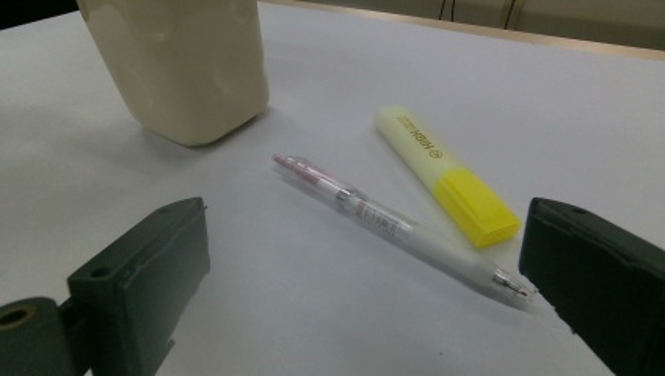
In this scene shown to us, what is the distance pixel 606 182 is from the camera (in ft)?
0.63

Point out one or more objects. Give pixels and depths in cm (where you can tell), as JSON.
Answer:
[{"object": "clear pen", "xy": [396, 229]}, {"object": "yellow highlighter", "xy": [447, 176], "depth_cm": 17.8}]

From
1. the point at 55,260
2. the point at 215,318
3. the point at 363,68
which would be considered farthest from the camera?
the point at 363,68

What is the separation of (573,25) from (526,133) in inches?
52.37

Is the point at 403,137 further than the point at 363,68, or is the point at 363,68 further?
the point at 363,68

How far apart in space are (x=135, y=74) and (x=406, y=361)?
0.20m

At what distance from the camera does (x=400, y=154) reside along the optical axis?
0.688 feet

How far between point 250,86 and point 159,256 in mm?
178

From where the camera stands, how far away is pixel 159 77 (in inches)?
7.29

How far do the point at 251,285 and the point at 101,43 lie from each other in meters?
0.17

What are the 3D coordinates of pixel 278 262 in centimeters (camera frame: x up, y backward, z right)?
(-3.5, -15.8, -2.5)

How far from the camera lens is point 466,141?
224 millimetres

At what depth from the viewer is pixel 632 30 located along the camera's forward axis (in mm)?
1137

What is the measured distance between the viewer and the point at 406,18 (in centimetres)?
49.0

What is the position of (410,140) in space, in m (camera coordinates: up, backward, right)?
(0.028, -0.204, 0.047)

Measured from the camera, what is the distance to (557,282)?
74mm

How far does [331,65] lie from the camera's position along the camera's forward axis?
1.050 feet

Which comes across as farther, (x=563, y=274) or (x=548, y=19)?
(x=548, y=19)
